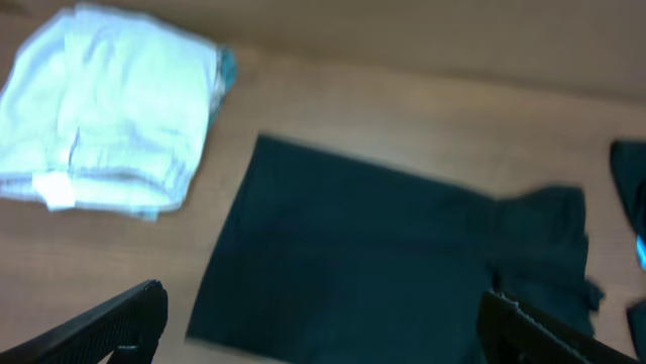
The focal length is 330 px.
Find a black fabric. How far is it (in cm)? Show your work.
Pixel: (364, 249)
Edge pixels: (219, 239), (597, 302)
Size in pixels = √((597 - 219)² + (302 - 239)²) = 383 px
Physical size ≈ 61.2 cm
Depth = focal length · physical size / size in pixels = 330 · 61.2 / 383 = 52.7 cm
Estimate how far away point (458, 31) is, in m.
0.520
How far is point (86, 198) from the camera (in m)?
0.435
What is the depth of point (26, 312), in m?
0.439
